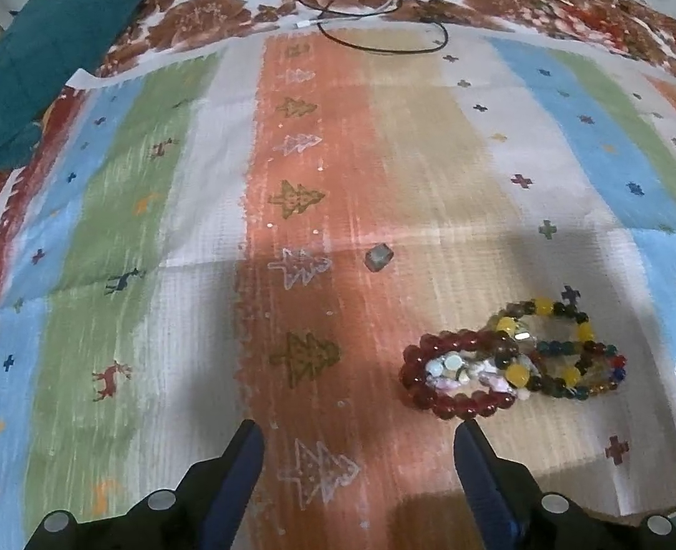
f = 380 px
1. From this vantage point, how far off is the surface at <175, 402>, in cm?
approximately 21.1 cm
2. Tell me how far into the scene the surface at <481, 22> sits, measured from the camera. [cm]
approximately 51.8 cm
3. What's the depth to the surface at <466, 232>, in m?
approximately 0.272 m
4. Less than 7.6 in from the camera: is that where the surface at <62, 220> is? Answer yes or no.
no
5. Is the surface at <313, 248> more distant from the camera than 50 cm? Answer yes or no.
no
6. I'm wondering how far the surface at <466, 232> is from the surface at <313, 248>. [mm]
approximately 112 mm
